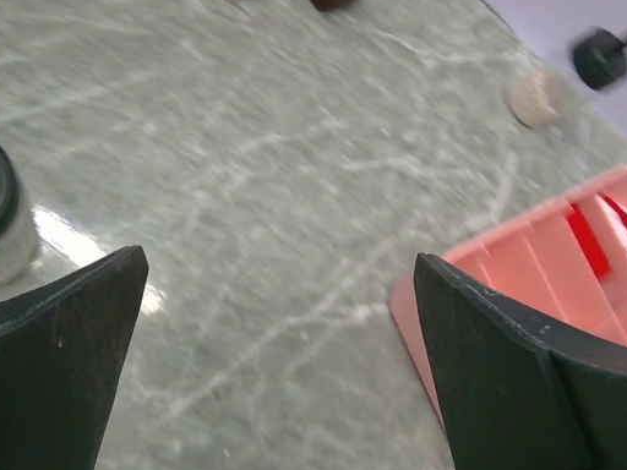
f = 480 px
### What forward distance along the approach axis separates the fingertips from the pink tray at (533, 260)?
14.3 centimetres

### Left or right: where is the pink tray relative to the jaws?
right

